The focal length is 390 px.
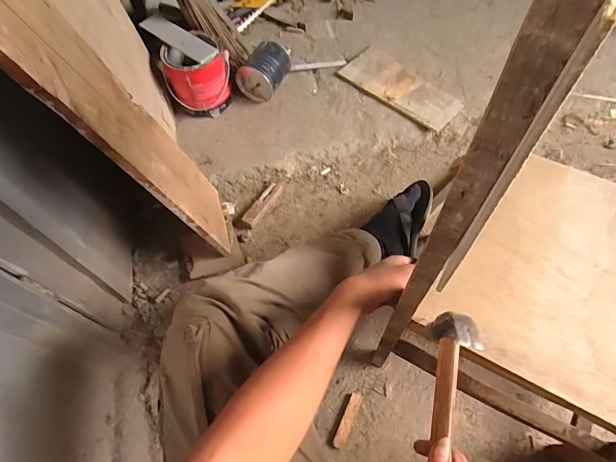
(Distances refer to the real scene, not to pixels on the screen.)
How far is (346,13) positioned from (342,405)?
45.70 inches

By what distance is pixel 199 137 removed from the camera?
100.8 cm

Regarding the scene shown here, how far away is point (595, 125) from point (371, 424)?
980 mm

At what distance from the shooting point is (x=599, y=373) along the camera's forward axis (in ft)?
1.433

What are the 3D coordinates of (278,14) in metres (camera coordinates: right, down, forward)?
(-0.097, -0.713, 1.272)

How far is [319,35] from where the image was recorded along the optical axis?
1.222 metres

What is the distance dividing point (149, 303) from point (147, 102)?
1.490 feet

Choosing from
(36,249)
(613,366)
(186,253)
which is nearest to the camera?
(613,366)

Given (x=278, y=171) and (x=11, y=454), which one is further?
(x=278, y=171)

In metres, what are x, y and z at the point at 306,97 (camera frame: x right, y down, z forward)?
(-0.003, -0.374, 1.081)

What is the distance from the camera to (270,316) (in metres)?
0.526

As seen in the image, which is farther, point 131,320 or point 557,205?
point 131,320

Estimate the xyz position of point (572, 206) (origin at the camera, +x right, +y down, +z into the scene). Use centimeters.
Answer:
(37.2, -3.4, 54.2)

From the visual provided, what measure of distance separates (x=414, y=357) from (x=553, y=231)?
269mm

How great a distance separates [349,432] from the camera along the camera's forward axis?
2.296 ft

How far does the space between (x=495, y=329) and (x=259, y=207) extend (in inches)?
23.62

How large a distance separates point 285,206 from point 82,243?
1.445 feet

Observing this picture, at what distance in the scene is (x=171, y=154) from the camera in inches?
27.99

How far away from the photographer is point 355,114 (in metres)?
1.038

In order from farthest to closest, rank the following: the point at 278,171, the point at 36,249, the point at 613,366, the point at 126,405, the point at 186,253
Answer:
the point at 278,171 → the point at 186,253 → the point at 126,405 → the point at 36,249 → the point at 613,366

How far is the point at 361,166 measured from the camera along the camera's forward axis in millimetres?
996

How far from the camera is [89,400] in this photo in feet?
2.109

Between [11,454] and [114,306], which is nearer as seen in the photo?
[11,454]
